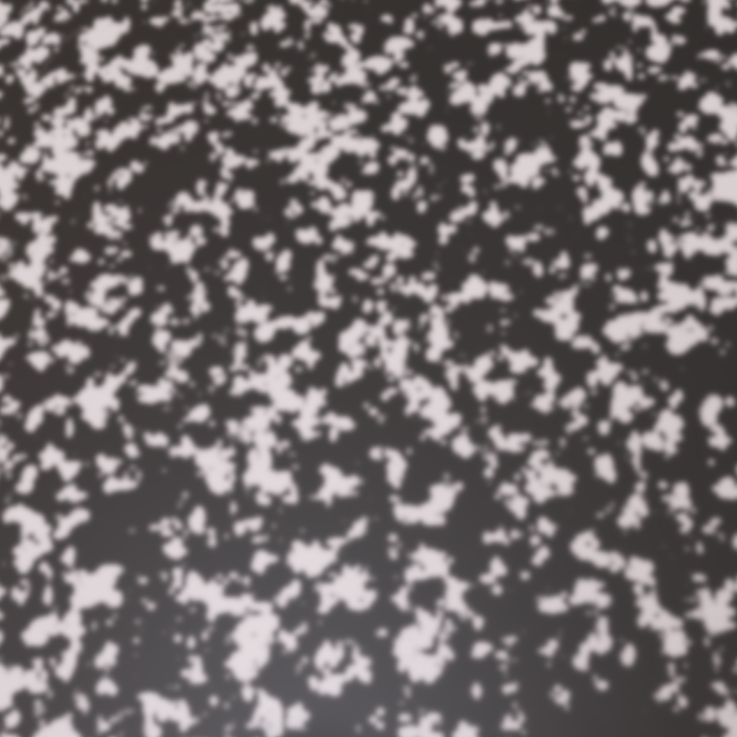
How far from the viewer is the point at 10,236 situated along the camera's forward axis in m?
0.157

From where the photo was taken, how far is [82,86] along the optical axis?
6.51 inches

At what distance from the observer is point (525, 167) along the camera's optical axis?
152 millimetres

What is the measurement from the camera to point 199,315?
0.490 ft

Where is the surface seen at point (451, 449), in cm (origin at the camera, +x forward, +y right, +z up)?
(13.8, 1.0, -1.0)

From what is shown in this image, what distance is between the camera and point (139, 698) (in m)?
0.131

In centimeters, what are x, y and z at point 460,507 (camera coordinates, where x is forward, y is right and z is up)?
(13.5, 1.1, -1.7)

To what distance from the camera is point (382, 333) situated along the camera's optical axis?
5.72 inches

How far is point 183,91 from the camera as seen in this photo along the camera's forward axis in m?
0.163

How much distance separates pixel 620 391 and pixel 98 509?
2.61 inches

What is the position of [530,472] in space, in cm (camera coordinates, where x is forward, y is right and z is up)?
(13.6, 2.0, -1.3)

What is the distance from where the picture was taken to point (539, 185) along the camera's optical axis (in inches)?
5.95

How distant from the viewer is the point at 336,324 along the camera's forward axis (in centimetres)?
14.7
